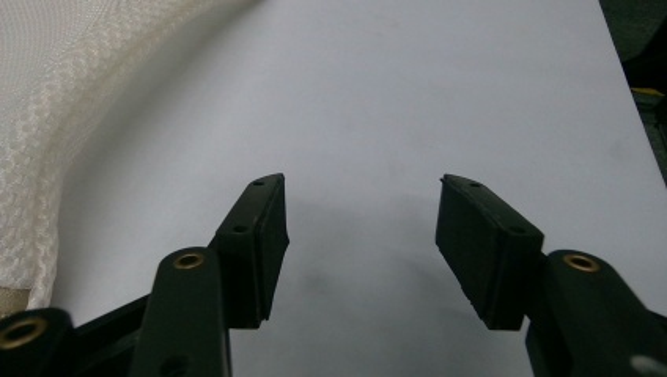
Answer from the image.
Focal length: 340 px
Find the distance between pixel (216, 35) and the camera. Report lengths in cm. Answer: 20.3 cm
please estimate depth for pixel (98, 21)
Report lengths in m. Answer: 0.147 m
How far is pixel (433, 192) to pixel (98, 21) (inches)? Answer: 6.3 in
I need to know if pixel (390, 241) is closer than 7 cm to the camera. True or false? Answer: False
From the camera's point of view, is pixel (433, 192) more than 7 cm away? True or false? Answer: True
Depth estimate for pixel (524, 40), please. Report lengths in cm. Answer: 18.8 cm
